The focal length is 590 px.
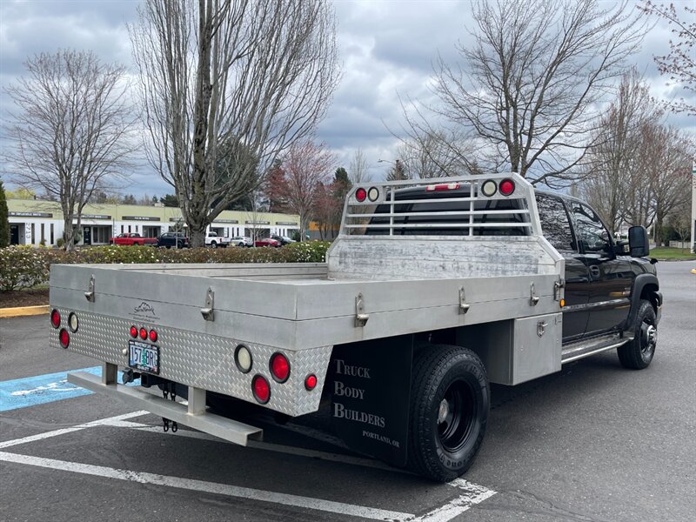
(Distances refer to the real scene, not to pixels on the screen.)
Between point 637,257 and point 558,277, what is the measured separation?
8.55 ft

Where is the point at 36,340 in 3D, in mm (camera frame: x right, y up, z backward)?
(-4582, -1170, -8719)

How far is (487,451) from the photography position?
4633 millimetres

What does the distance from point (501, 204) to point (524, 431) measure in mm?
2085

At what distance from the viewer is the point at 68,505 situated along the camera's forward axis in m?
3.58

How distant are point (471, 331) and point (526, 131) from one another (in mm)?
11201

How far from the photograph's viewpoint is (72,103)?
19.8m

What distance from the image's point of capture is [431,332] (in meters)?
4.18

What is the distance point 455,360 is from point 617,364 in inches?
189

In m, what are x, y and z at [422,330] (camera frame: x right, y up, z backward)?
(0.45, -0.41, -3.55)

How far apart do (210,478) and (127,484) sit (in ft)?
1.76

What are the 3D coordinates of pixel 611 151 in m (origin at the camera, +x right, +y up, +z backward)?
(7.44, 3.09, -16.78)

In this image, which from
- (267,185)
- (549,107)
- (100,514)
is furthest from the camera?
(267,185)

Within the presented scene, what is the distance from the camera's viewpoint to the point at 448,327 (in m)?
3.74

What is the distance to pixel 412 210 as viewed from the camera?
20.9ft

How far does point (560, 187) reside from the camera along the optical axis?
1554 centimetres

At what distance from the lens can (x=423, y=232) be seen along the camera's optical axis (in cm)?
619

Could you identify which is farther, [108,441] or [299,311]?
[108,441]

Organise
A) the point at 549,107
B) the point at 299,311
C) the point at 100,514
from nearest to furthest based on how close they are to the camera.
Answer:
the point at 299,311 → the point at 100,514 → the point at 549,107

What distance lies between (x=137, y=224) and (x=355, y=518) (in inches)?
2662

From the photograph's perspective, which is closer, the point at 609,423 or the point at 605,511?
the point at 605,511

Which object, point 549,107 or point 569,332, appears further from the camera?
point 549,107

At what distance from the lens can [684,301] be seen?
1488 cm
